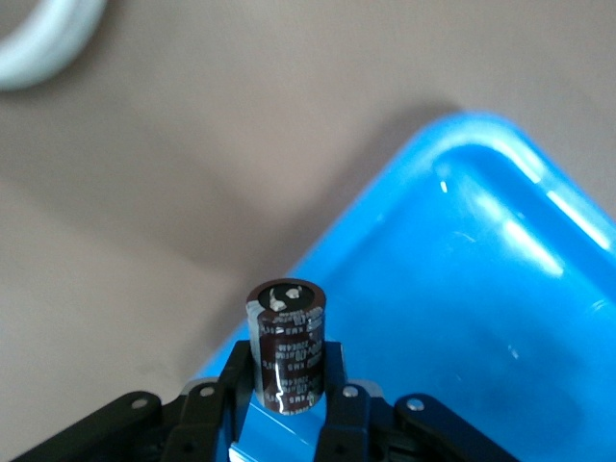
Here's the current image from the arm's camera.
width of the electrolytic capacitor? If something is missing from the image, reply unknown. About 0.027 meters.
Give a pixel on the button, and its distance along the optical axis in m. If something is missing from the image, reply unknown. unknown
